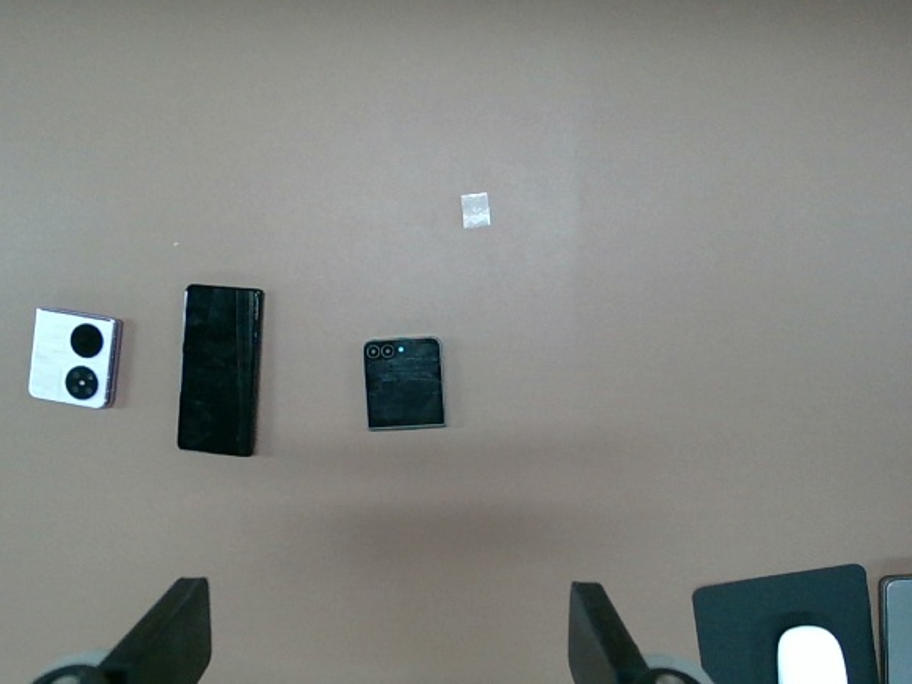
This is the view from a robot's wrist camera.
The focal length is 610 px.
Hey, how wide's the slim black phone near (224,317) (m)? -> That'd be about 0.074 m.
